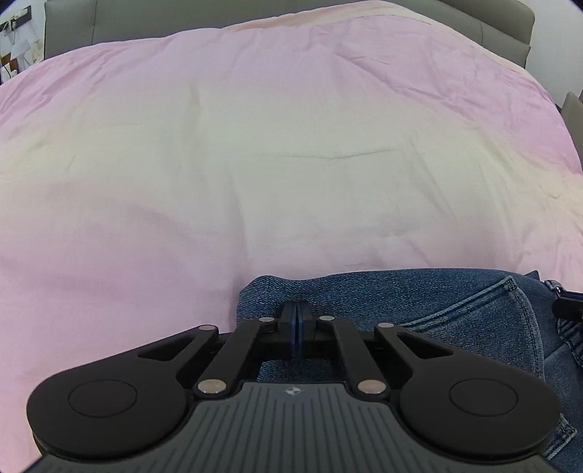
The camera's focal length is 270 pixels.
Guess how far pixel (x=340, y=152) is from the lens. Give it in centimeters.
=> approximately 23.6 cm
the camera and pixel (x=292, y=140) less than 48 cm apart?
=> yes
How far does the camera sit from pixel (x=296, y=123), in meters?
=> approximately 0.255 m
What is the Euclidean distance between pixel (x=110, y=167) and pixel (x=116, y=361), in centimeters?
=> approximately 19.9 cm
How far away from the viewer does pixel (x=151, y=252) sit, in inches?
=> approximately 6.2 in
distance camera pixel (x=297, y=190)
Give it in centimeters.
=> approximately 20.2 cm
